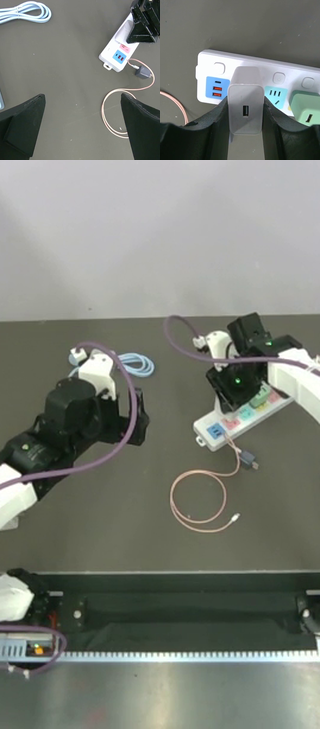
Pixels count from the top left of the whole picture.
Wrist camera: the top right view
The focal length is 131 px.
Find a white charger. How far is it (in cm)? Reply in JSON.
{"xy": [245, 96], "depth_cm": 11.2}
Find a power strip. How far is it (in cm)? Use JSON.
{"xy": [260, 64], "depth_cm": 17.6}
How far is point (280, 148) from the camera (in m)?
0.060
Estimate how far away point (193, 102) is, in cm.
23.4
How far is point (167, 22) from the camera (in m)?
0.186
